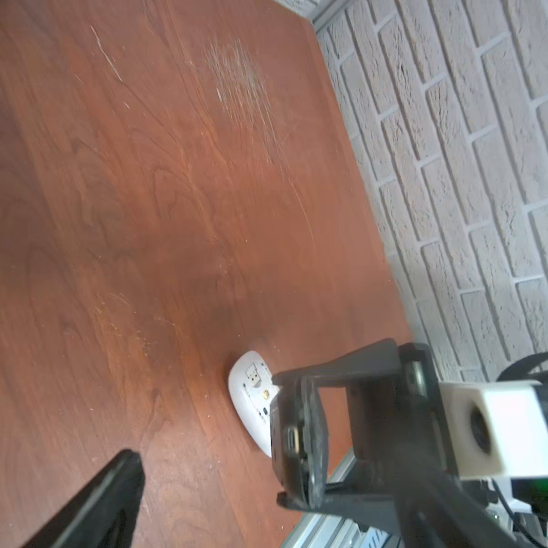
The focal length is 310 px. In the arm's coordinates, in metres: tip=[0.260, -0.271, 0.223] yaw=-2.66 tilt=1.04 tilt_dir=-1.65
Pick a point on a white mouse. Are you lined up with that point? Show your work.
White mouse: pixel (251, 403)
Spot straight below the gripper: (90, 423)
Gap right in the picture ≈ 0.143 m
Gap up in the picture ≈ 0.013 m
Picture right, in the arm's axes = (cos(yaw), sin(yaw)) = (cos(-2.66), sin(-2.66)) = (-0.886, -0.463)
Picture up, in the arm's axes = (-sin(yaw), cos(yaw)) = (0.463, -0.886)
Move = gap right × picture right + gap up × picture up = 0.143 × (-0.886, -0.463) + 0.013 × (0.463, -0.886) = (-0.121, -0.078) m
Goal = tip + move = (0.260, -0.271) + (-0.121, -0.078) = (0.139, -0.349) m
Length of the move = √((-0.121)² + (-0.078)²) = 0.144 m
Lined up (within 0.02 m)? 0.144 ≥ 0.02, so no
